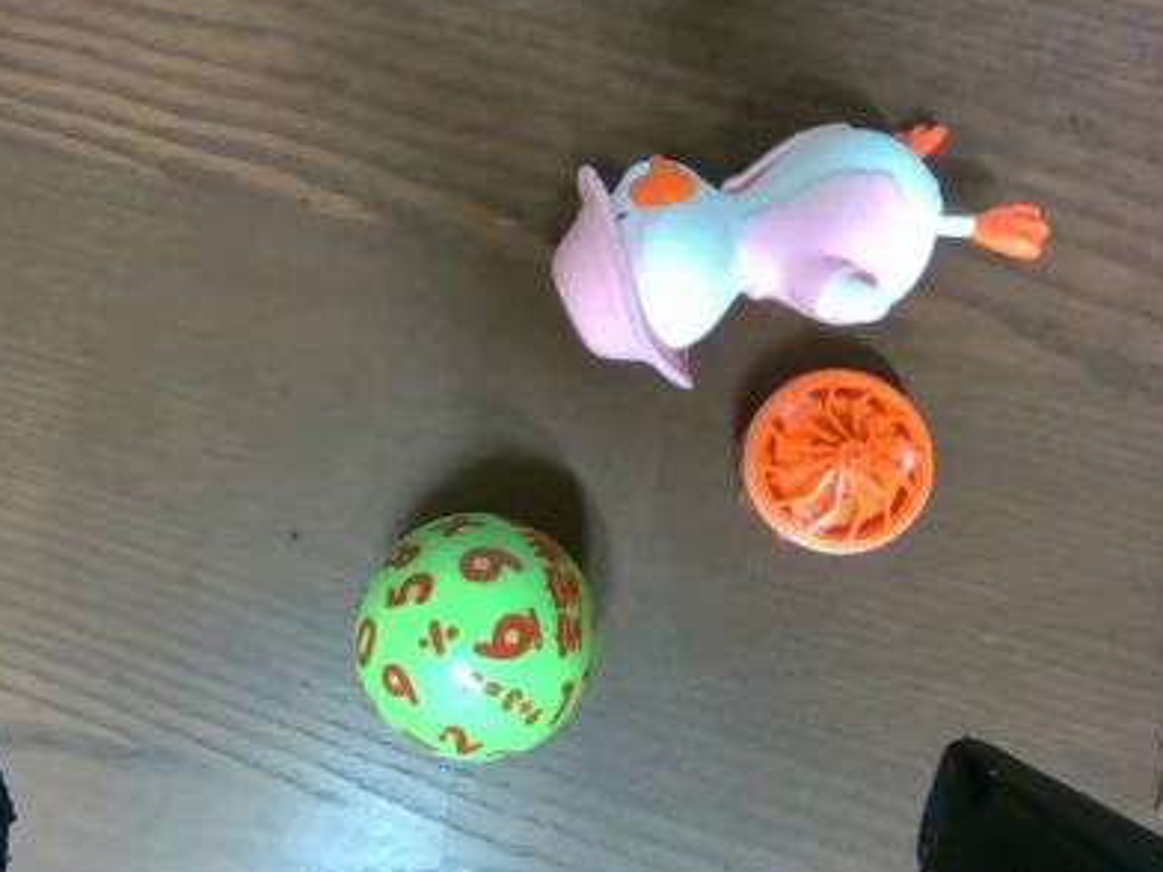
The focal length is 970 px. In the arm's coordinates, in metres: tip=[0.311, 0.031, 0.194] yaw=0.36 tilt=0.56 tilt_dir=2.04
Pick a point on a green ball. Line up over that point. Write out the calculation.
Green ball: pixel (476, 627)
Going straight down, the gripper lands at: (479, 646)
Error right in the image: about 0.000 m
Error up in the image: about 0.004 m
Image right, in the arm's axes = (cos(yaw), sin(yaw)) = (cos(0.36), sin(0.36)) = (0.936, 0.352)
Image up, in the arm's axes = (-sin(yaw), cos(yaw)) = (-0.352, 0.936)
Move = error right * image right + error up * image up = 0.000 * (0.936, 0.352) + 0.004 * (-0.352, 0.936) = (-0.001, 0.004) m
Goal = tip + move = (0.311, 0.031) + (-0.001, 0.004) = (0.310, 0.035) m
Length of the move = sqrt((-0.001)^2 + 0.004^2) = 0.004 m
Already lined up (within 0.02 m)? 0.004 < 0.02, so yes
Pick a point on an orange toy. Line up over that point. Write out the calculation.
Orange toy: pixel (838, 446)
Going straight down, the gripper lands at: (479, 646)
Error right in the image: about 0.099 m
Error up in the image: about 0.053 m
Image right, in the arm's axes = (cos(yaw), sin(yaw)) = (cos(0.36), sin(0.36)) = (0.936, 0.352)
Image up, in the arm's axes = (-sin(yaw), cos(yaw)) = (-0.352, 0.936)
Move = error right * image right + error up * image up = 0.099 * (0.936, 0.352) + 0.053 * (-0.352, 0.936) = (0.074, 0.084) m
Goal = tip + move = (0.311, 0.031) + (0.074, 0.084) = (0.385, 0.115) m
Length of the move = sqrt(0.074^2 + 0.084^2) = 0.112 m
Already lined up (within 0.02 m)? 0.112 >= 0.02, so no
